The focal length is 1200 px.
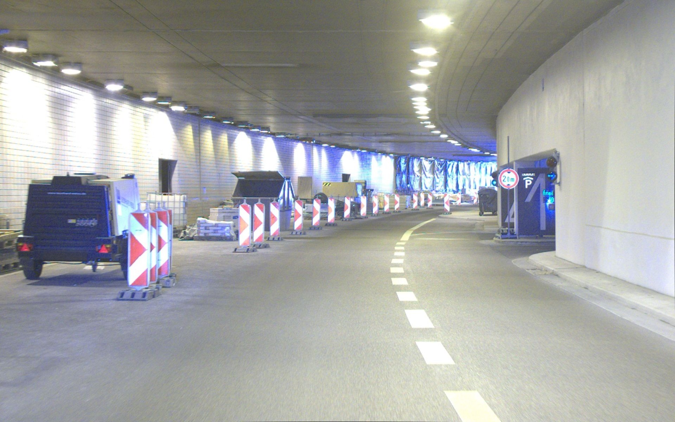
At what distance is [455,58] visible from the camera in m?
26.6

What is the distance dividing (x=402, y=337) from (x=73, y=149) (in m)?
19.1

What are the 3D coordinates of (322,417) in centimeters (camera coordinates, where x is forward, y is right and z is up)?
(808, -8, -141)

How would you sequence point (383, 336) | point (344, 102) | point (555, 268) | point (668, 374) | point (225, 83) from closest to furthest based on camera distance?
point (668, 374) → point (383, 336) → point (555, 268) → point (225, 83) → point (344, 102)

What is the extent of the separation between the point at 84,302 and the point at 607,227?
9.37m

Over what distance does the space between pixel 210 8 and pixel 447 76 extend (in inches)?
505

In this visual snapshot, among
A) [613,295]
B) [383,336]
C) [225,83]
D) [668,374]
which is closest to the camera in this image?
[668,374]

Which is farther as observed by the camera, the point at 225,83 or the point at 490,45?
the point at 225,83

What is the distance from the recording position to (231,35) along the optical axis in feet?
74.8

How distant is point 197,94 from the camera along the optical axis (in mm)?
37547

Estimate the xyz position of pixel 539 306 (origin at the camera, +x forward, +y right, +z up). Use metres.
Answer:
(15.90, 2.70, -1.31)

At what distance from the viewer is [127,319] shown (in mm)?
14159

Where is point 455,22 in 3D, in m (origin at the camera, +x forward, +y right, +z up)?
(19.52, 1.94, 2.97)

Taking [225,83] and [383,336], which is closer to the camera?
[383,336]

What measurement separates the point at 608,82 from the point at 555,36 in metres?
2.28

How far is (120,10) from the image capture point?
19571mm

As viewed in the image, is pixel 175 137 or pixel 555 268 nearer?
pixel 555 268

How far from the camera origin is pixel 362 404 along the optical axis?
8.65 meters

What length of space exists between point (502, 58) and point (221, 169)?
24.5 meters

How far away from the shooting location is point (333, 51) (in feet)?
84.5

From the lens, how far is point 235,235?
119 ft

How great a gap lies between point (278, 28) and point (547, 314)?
9061mm

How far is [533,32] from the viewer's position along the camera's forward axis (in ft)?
72.3
